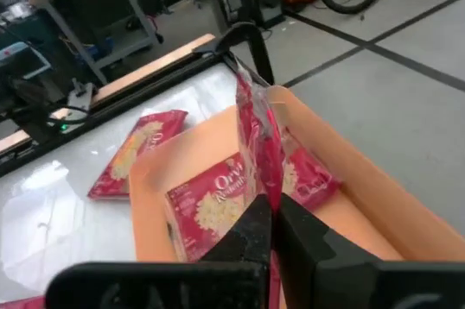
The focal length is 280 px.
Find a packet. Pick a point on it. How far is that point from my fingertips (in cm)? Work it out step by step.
Where the fingertips would meet: pixel (268, 204), depth: about 10.9 cm
Packet: pixel (157, 126), depth: about 41.3 cm
Forward = object depth - fingertip depth = 41.3 - 10.9 = 30.4 cm
Right of the fingertips: about -13.5 cm
Down from the fingertips: about -6.4 cm
Total distance = sqrt(forward^2 + right^2 + down^2) = sqrt(30.4^2 + (-13.5)^2 + (-6.4)^2) = 33.9 cm
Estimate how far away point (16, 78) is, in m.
0.460
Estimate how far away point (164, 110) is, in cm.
47.8
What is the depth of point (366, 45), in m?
1.937
